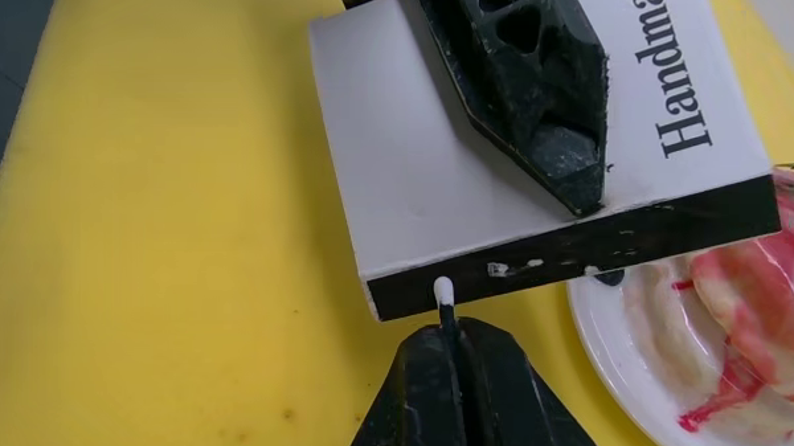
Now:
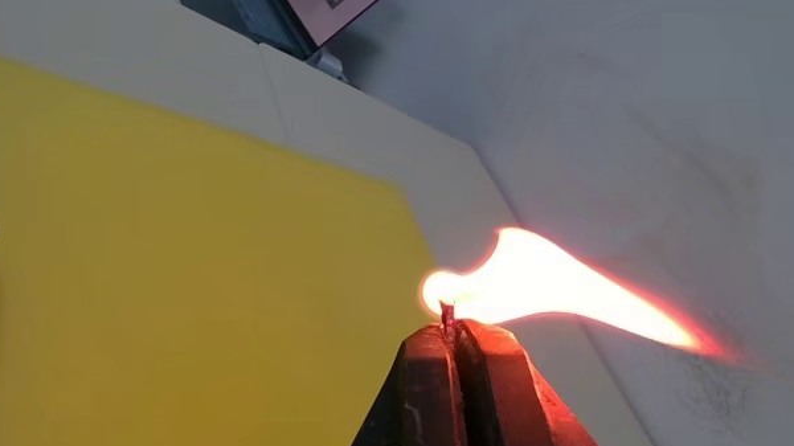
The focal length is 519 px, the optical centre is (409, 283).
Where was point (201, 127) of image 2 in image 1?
out of view
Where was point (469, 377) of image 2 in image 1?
on the gripper
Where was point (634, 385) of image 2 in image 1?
out of view
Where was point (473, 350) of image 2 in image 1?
on the gripper
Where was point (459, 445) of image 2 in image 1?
on the gripper
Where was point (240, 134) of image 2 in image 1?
out of view
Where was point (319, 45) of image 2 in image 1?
out of view
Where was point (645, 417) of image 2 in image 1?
out of view
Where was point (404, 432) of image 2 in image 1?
on the gripper
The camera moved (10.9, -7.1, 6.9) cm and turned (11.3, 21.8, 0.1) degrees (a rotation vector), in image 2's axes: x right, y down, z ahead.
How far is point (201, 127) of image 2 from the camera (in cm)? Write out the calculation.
Match in image 1: out of view, so can't triangulate
Depth ≈ 39.0 cm
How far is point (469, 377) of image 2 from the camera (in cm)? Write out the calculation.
Match in image 1: it moves with the camera, so can't triangulate
Depth ≈ 7.8 cm
